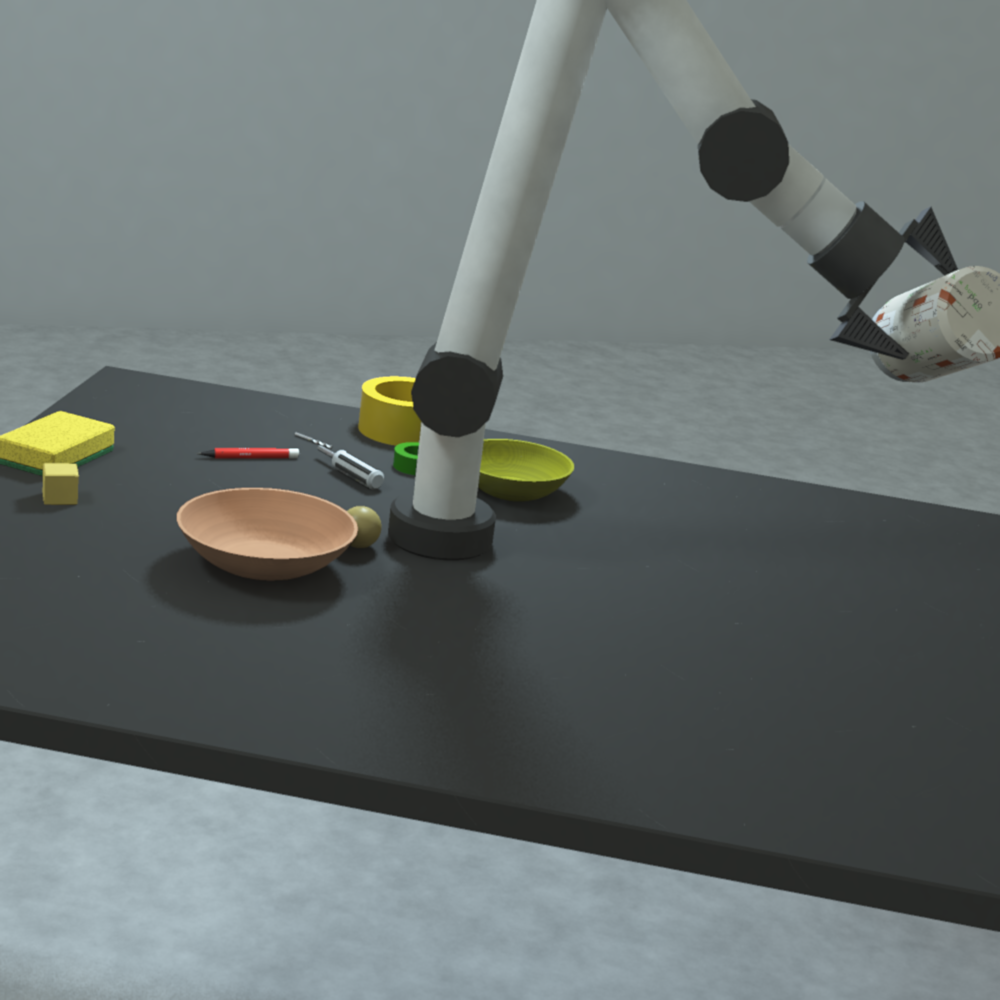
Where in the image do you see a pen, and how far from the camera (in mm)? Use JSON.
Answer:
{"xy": [251, 453], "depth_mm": 1813}

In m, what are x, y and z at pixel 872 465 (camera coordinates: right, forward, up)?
(0.979, 4.506, 0.091)

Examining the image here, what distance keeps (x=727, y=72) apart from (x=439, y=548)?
507mm

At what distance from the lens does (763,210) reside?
152.1 cm

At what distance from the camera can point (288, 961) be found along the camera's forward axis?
228.4cm

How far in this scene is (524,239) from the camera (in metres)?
1.539

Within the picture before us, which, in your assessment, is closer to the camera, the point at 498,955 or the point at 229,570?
the point at 229,570

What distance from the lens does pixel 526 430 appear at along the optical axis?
4.432 m

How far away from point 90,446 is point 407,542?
363mm

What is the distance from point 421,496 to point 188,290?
3375mm

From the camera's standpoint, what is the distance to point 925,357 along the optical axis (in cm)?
152.9

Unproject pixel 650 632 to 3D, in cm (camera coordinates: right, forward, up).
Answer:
(13.5, 153.6, -11.9)

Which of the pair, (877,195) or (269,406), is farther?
(877,195)

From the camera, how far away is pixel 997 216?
5.562 metres

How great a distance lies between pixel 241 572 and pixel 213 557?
2.8 centimetres

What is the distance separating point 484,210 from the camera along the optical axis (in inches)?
60.43

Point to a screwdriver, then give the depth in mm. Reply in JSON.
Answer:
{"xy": [355, 468], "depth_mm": 1782}

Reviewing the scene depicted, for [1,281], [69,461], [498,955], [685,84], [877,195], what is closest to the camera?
[685,84]

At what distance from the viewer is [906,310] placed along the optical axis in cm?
153.8
